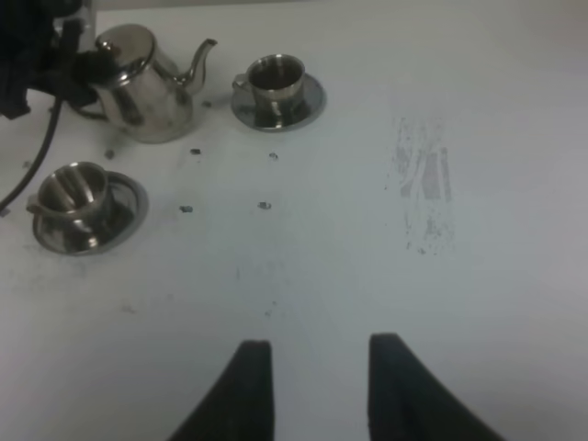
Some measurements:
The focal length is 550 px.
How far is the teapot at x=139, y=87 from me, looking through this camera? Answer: Around 48.7cm
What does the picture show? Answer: A shiny metal teapot and two metal cups on saucers sit on a scuffed white table, with dark gripper fingers at the bottom edge and a dark object with a cable at the upper left.
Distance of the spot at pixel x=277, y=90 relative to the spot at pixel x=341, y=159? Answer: Around 9.0cm
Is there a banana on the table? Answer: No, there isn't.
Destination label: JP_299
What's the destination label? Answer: The destination label is JP_299.
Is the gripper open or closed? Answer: Open.
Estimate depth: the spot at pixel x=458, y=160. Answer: Around 50.2cm
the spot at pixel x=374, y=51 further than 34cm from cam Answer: Yes
